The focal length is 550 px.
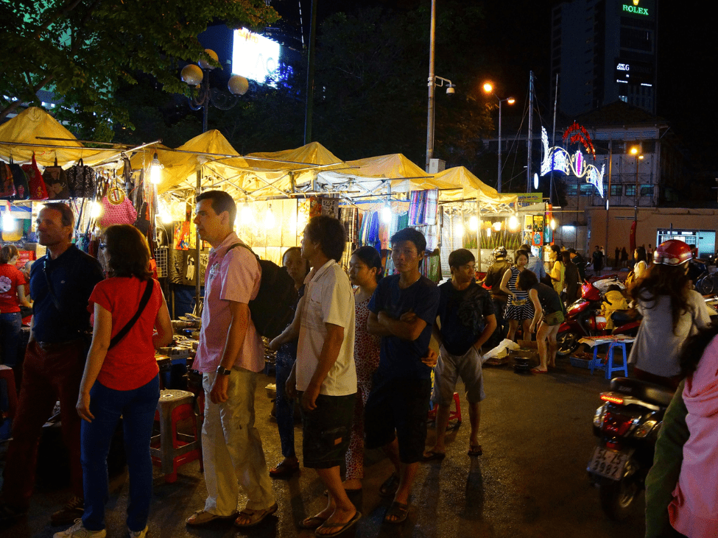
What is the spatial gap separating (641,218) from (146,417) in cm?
4322

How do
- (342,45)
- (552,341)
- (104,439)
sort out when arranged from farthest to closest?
(342,45) → (552,341) → (104,439)

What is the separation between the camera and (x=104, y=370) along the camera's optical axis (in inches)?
126

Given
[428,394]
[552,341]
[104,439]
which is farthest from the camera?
[552,341]

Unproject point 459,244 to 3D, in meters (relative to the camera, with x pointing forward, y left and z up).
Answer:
(14.69, -2.71, 0.65)

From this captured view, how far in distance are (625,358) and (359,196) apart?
5791 mm

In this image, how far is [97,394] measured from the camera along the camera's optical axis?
3.20 meters

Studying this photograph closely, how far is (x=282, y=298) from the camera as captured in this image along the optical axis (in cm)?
367

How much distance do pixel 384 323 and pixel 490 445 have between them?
232 centimetres

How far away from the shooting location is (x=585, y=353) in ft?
31.6

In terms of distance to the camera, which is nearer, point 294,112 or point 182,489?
point 182,489

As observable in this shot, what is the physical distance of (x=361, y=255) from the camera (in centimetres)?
445

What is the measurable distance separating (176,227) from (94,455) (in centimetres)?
815

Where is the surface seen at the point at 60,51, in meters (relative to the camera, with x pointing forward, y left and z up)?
(7.60, 4.16, 3.03)

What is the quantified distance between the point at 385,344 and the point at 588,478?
2.21 metres

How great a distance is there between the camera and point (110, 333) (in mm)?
3184

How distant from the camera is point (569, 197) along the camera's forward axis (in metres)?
43.4

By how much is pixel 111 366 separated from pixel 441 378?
3010mm

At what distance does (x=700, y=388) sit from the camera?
1848 mm

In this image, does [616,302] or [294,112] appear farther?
[294,112]

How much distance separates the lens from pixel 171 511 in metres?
4.01

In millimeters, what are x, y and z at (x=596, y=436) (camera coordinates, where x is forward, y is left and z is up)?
(3844, -1670, -1177)

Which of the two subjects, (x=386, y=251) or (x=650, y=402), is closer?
(x=650, y=402)
